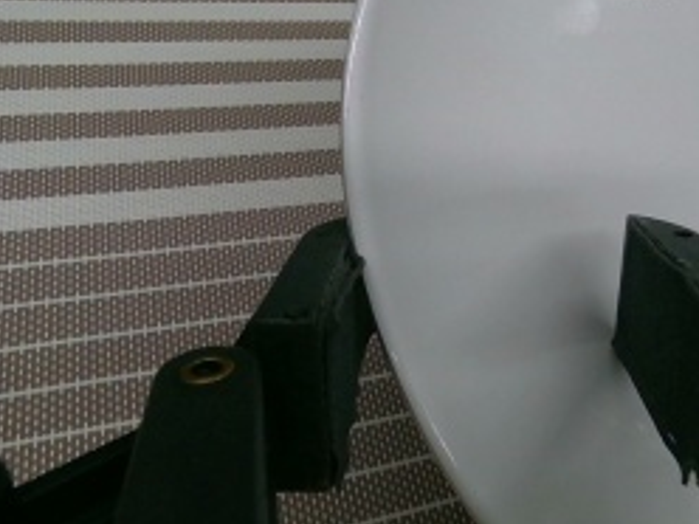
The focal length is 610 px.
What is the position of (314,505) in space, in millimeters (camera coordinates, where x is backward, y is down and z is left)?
(-167, 64, 8)

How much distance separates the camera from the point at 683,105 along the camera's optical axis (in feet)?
0.39

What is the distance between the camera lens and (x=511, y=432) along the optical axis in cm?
8.6

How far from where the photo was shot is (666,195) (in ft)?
0.36

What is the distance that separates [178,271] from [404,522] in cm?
9.8

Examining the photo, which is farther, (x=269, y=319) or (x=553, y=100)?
(x=553, y=100)

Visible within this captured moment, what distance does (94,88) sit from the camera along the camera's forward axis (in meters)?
0.23

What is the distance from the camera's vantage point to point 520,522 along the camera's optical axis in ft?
0.26

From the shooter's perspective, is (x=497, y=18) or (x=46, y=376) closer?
(x=497, y=18)

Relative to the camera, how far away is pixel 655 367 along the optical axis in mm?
81

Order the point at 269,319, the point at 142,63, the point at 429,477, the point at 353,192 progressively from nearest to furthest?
the point at 269,319
the point at 353,192
the point at 429,477
the point at 142,63

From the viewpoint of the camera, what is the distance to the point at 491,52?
10.5 centimetres

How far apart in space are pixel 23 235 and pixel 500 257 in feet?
0.51

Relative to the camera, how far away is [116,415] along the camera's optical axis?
17.4 centimetres

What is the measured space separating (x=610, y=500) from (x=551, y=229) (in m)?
0.04

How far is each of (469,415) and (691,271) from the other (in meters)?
0.04

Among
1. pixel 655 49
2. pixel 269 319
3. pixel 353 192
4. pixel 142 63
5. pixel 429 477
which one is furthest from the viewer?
pixel 142 63

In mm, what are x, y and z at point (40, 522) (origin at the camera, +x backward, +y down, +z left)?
(-67, 26, 30)

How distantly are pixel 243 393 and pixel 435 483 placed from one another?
4.72 inches

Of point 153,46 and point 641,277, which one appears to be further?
point 153,46

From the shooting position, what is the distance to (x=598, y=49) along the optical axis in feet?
0.38

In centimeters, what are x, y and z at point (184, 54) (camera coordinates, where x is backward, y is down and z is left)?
(-23.9, -7.8, 6.1)

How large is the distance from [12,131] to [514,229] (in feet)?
0.60
